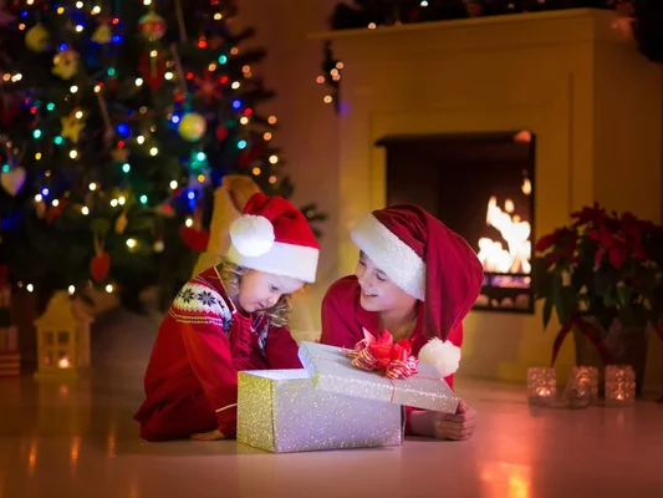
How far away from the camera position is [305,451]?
3.46 metres

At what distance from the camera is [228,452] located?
3499mm

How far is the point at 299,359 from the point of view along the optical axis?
3.75 metres

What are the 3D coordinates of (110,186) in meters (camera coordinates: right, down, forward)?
(-0.98, -0.28, 5.61)

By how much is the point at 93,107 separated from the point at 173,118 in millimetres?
356

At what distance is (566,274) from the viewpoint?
5402mm

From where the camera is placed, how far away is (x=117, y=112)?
18.6 ft

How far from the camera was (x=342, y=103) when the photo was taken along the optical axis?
6207mm

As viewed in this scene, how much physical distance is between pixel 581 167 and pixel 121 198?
6.59ft

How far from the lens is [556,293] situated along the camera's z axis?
5.13 m

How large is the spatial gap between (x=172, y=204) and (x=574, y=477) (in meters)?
3.02

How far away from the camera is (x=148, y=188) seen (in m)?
5.64

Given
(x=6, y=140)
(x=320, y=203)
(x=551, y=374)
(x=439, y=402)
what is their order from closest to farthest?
(x=439, y=402)
(x=551, y=374)
(x=6, y=140)
(x=320, y=203)

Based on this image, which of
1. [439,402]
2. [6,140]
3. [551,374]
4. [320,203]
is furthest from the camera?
[320,203]

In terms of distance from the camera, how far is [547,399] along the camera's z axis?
15.5 feet

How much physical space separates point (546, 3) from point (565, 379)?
5.34 ft

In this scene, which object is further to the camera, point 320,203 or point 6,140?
point 320,203

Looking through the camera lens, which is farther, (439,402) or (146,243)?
(146,243)

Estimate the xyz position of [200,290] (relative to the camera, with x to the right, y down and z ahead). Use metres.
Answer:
(-0.37, 0.12, 3.61)

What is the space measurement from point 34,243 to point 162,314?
2.31 ft

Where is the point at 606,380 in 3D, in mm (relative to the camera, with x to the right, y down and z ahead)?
(1039, 496, 4781)

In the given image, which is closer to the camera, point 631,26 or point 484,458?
point 484,458

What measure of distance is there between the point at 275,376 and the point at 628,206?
8.80 ft
